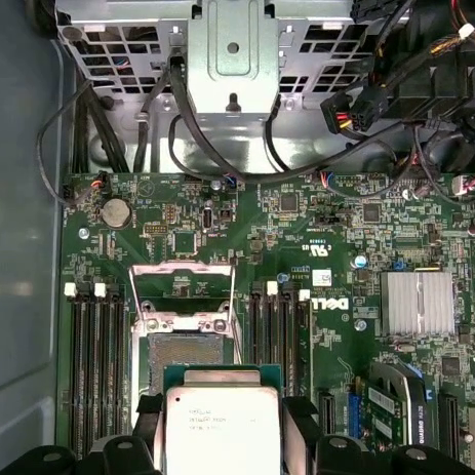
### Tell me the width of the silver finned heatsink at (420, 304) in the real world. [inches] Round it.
roughly 2 in

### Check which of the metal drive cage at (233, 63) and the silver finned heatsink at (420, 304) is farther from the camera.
The silver finned heatsink, I'd say.

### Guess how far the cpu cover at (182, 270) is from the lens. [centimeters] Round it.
29 cm from the camera.

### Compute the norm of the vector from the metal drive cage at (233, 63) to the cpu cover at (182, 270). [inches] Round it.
I get 5 in.

